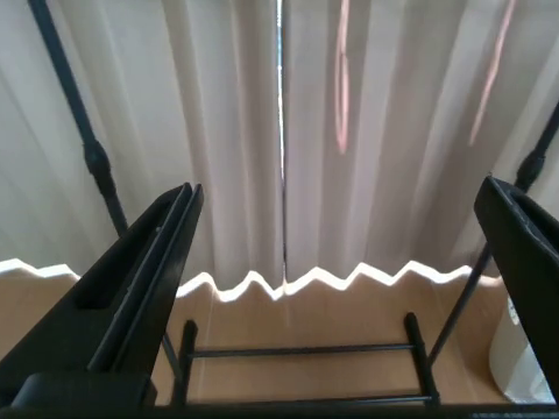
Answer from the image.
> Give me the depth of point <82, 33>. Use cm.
86.0
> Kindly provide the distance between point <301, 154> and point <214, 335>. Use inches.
27.3
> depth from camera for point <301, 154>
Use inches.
41.4
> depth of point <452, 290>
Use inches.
55.5
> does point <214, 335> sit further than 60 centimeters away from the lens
yes
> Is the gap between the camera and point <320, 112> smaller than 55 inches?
yes
